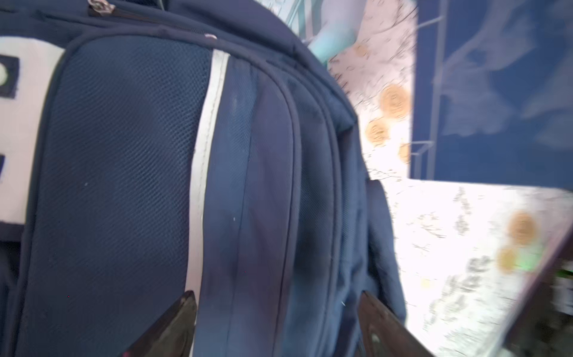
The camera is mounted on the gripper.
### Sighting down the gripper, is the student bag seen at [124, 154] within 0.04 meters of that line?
nope

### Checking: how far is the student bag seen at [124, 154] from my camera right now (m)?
around 0.12 meters

